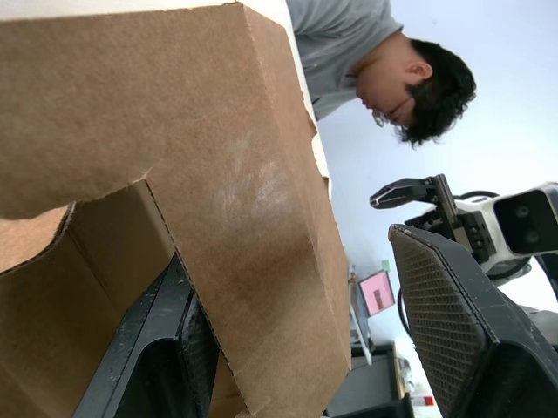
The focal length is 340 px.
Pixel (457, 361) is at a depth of 6.3 cm.
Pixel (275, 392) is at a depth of 7.4 cm.
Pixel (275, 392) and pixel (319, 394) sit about 2.1 cm from each other.
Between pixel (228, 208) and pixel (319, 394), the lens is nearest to pixel (228, 208).
